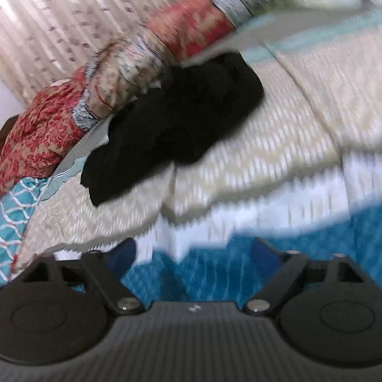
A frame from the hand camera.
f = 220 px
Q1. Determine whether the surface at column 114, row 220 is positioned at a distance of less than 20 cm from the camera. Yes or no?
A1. No

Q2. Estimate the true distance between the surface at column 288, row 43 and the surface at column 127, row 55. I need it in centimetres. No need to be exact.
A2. 54 cm

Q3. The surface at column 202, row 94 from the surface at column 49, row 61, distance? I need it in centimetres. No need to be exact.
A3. 141 cm

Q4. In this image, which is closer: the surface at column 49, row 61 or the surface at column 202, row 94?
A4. The surface at column 202, row 94

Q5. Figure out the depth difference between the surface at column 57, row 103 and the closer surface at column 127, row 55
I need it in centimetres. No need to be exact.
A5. 32 cm

